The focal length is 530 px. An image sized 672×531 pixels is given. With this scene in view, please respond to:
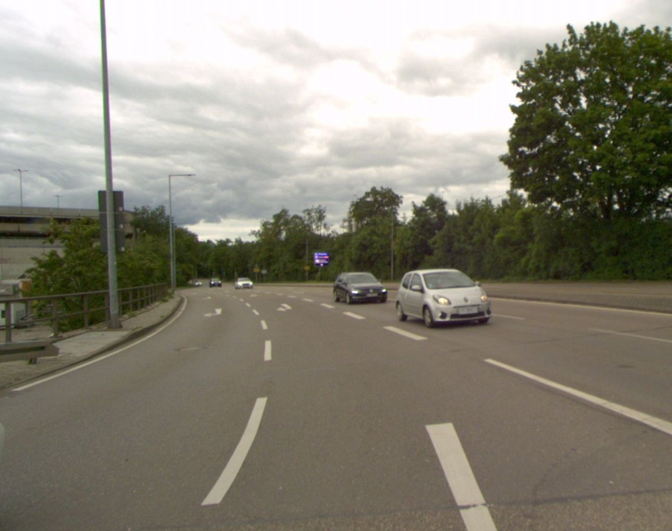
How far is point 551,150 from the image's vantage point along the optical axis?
92.1 ft

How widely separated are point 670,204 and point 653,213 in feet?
9.46

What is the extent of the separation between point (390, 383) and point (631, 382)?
129 inches

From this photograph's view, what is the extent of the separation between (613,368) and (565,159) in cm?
2558

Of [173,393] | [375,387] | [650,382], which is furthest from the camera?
[173,393]

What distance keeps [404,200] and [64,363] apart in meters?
67.4

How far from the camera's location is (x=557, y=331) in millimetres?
11131

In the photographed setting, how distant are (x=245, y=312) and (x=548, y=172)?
18105 millimetres

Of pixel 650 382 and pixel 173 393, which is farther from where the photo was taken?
pixel 173 393

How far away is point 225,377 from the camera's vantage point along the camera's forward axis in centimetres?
929

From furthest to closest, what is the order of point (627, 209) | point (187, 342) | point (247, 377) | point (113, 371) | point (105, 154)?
point (627, 209)
point (105, 154)
point (187, 342)
point (113, 371)
point (247, 377)

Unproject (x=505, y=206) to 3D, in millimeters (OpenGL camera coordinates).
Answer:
(15287, 5312, -45674)

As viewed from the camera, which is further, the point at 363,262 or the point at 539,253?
the point at 363,262

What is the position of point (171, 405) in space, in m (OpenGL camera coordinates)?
(-1.98, -1.80, -7.49)

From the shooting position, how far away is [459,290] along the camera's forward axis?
1355 cm

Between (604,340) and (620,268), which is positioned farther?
(620,268)

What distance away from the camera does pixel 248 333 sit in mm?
16194

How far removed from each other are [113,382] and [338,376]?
3858 millimetres

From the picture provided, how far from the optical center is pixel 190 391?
27.3 ft

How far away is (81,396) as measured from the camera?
8703 millimetres

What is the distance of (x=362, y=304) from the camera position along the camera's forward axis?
24.9m

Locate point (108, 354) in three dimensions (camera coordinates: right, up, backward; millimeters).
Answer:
(-4791, -2003, -13340)

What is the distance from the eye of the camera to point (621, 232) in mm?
28404
